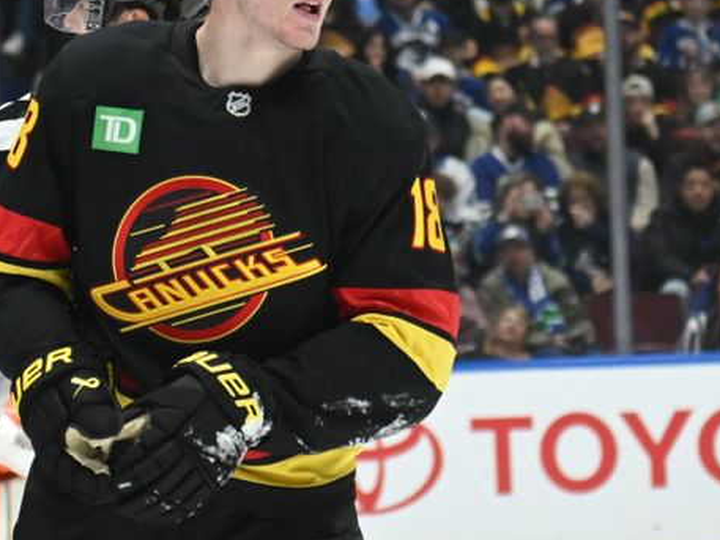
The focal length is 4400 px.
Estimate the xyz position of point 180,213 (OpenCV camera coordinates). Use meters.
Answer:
(-0.20, -0.06, 4.88)

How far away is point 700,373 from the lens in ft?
42.4

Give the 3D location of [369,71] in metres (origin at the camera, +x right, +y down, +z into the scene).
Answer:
(0.01, -0.23, 5.05)

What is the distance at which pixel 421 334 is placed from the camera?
488 centimetres

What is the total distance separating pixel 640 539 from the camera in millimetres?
12886

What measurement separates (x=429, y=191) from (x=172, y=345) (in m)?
0.34

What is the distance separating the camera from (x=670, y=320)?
13242 mm

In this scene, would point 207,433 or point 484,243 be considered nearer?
point 207,433

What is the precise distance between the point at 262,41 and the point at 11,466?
13.7 feet

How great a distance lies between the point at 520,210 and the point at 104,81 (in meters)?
8.40

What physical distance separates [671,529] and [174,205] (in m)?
8.13

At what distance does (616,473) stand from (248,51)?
8075 millimetres

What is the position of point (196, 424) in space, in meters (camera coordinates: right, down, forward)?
(-0.17, 0.16, 4.62)

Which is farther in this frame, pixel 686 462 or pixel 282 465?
pixel 686 462

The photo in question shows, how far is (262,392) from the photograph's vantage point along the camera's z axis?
4.74 m

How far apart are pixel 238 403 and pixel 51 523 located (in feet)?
1.37

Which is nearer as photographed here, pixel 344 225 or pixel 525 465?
pixel 344 225

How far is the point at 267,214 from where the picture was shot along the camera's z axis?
487 cm

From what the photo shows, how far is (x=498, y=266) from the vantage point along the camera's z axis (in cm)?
1325

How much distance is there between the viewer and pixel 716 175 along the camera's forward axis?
13342 mm

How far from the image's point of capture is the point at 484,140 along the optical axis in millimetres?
13405
